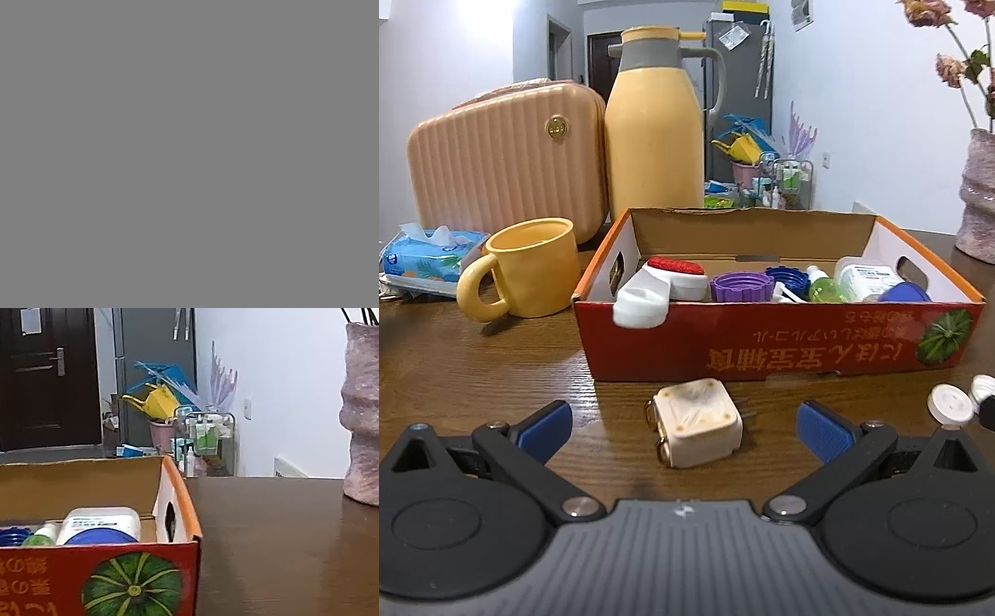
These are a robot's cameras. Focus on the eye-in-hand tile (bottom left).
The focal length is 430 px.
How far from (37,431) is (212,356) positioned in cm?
274.5

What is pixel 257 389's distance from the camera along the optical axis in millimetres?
1816

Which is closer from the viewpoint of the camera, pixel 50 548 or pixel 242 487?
pixel 50 548

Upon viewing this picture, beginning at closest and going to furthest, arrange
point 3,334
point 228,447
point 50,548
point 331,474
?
point 50,548 < point 331,474 < point 228,447 < point 3,334

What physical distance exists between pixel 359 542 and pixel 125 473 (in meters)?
0.264

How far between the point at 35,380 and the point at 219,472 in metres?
3.123

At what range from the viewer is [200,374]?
9.742 feet

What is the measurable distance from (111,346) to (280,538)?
4.465m

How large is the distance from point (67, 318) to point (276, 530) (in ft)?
14.910

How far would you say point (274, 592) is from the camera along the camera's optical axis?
0.331 metres

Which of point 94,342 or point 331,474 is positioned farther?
point 94,342

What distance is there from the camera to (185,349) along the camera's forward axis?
306.8 cm

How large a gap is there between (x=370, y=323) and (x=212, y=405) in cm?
191.3

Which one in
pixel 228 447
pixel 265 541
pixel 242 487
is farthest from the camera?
pixel 228 447

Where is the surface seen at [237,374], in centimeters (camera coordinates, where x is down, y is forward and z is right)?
(-43.0, 210.5, 24.3)

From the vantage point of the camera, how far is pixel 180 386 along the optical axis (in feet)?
8.271

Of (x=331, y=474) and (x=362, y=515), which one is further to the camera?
(x=331, y=474)

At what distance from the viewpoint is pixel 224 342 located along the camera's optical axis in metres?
2.300

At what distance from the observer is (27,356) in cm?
447.2

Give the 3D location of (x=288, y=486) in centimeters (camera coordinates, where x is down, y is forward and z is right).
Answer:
(3.1, 63.6, 14.7)

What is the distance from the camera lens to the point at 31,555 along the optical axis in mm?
227

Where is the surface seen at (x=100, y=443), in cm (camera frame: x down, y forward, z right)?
(-20.5, 467.4, -95.7)

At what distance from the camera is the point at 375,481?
1.841 ft
